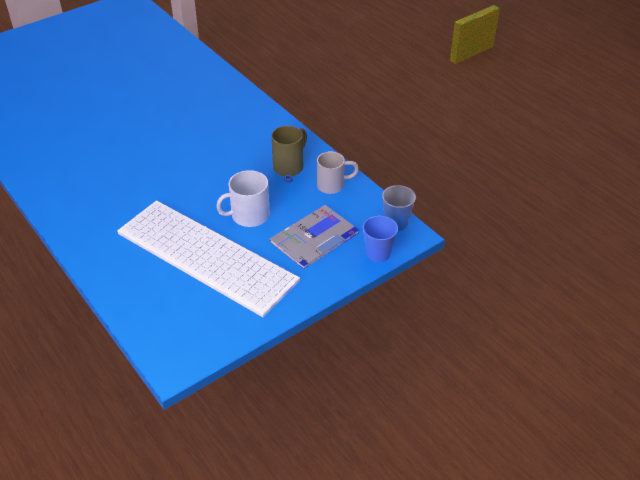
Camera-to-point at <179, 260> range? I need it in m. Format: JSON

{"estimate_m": 1.82}

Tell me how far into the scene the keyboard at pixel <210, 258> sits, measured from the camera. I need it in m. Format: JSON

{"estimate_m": 1.83}

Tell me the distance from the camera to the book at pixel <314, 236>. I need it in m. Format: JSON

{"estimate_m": 1.89}

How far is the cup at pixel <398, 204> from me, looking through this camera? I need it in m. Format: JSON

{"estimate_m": 1.93}

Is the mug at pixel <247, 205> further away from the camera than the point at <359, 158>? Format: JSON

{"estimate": false}

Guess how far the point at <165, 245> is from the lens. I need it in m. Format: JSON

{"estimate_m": 1.86}

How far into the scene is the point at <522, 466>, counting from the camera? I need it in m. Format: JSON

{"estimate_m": 2.41}

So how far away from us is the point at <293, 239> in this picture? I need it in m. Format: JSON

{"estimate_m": 1.88}

